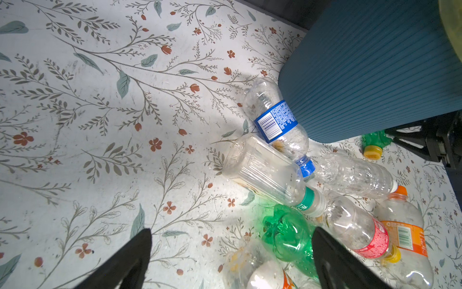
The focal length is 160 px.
<question>The green bottle at (287, 230) — how far ahead of the fingertips along the approach axis (inches)?</question>
<answer>2.8in ahead.</answer>
<question>You're looking through the wrist camera. How would you move to aim straight at the blue label at (276, 121) (inches)?</question>
<answer>Translate 2.7in right and 0.4in up.</answer>
<question>the 3d offset from hand to the blue-labelled bottle at (265, 106) in hand frame
Use inches.</question>
<answer>Head 2.1in right, 1.1in up and 6.9in forward.</answer>
<question>how far till the fingertips are even with the blue label at (276, 121)
Use inches.</question>
<answer>The blue label at (276, 121) is 6.4in ahead.</answer>
<question>does the gripper need to shift left to line up with the green bottle at (287, 230)</question>
<answer>no</answer>
